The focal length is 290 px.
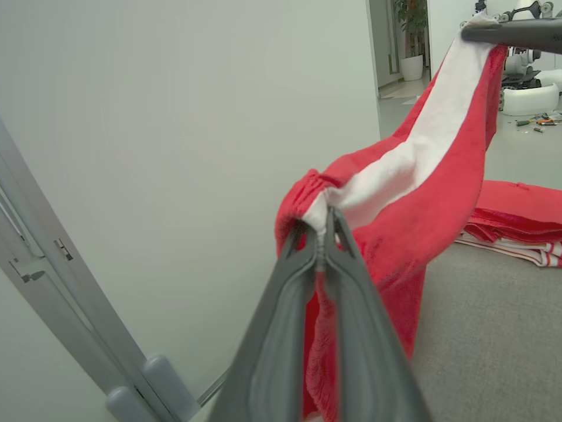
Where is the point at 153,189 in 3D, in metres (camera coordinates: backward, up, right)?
(-0.501, 0.037, -0.213)

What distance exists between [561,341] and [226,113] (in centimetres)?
59.0

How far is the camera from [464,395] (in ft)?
0.724

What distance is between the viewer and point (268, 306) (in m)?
0.067

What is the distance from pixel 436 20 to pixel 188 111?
147.07 inches

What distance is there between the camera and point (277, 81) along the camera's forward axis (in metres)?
0.650

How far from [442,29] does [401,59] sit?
109.1 cm

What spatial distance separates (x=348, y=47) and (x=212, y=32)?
469 mm

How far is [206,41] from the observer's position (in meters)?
0.522

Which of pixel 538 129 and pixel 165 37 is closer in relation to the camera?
pixel 165 37

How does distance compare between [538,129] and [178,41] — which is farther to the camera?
[538,129]

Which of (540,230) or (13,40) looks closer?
(540,230)

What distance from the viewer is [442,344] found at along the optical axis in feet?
0.873

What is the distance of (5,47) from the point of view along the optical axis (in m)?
0.350

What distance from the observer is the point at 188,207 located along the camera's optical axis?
0.550m

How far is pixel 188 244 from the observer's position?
0.560 meters

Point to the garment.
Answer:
(422,198)

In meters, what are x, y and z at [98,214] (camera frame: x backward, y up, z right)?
(-0.450, -0.005, -0.271)
